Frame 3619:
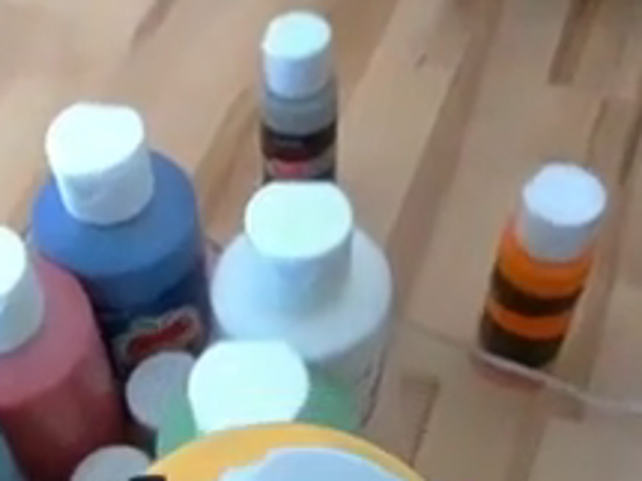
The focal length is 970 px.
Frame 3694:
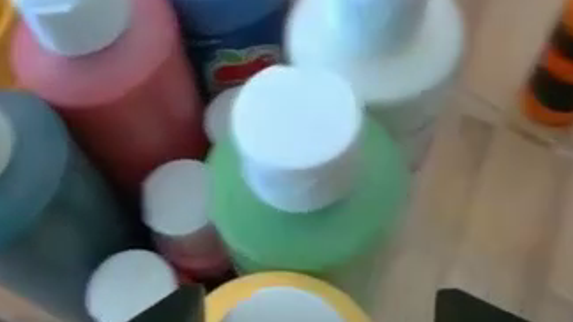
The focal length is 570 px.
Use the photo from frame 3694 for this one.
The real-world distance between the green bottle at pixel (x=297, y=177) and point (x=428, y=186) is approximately 0.191 meters.
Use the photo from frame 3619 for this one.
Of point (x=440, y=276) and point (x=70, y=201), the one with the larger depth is point (x=440, y=276).
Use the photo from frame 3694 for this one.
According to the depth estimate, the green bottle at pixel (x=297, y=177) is 0.115 meters from the camera.
